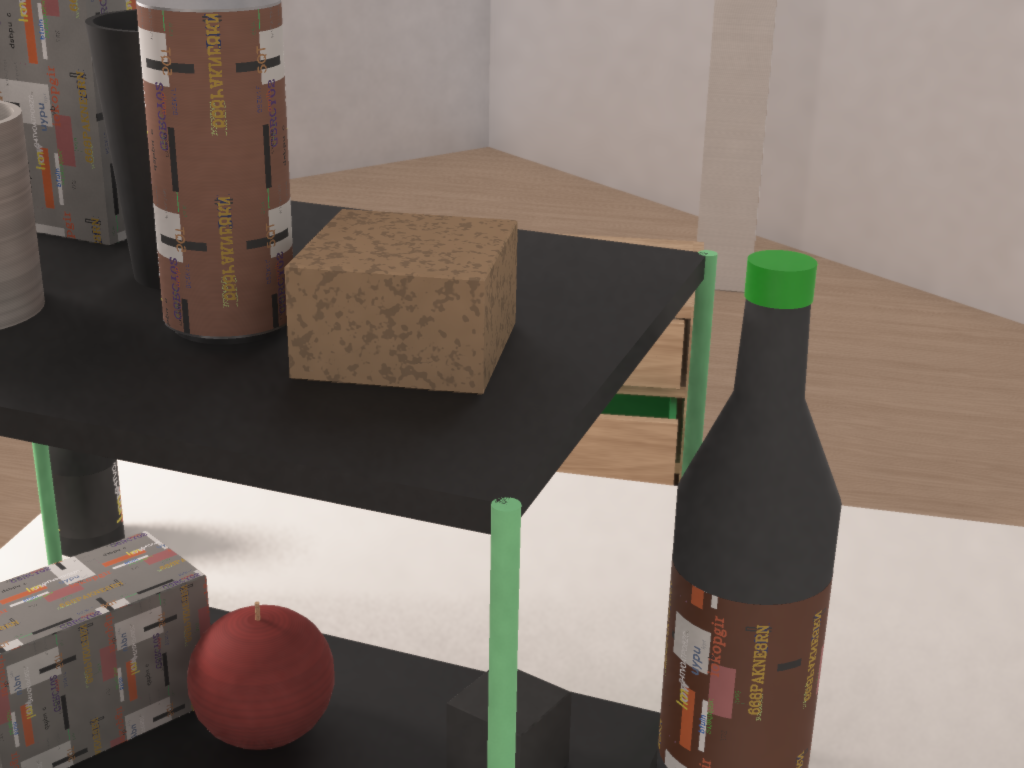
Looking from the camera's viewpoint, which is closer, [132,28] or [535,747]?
[132,28]

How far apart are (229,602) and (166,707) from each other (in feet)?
0.472

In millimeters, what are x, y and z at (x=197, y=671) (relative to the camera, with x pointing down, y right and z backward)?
(149, -163, -718)

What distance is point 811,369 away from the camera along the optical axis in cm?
288.2

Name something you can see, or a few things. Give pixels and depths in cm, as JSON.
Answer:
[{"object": "bottle", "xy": [753, 550], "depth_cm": 61.7}]

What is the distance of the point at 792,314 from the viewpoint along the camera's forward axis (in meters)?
0.598

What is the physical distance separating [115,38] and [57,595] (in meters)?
0.312

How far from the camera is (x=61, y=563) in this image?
2.482ft

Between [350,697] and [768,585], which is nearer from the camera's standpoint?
[768,585]

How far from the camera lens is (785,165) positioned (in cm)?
361.1

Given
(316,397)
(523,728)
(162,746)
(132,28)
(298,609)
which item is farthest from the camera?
(298,609)

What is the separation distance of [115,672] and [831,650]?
0.427 metres

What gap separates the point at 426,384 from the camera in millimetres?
509

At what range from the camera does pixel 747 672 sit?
64.2cm

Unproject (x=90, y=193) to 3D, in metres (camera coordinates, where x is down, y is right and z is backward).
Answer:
(-0.090, -0.199, -0.655)

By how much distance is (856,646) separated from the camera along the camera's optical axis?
864 millimetres

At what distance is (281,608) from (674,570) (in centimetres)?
22.2

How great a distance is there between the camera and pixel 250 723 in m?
0.708
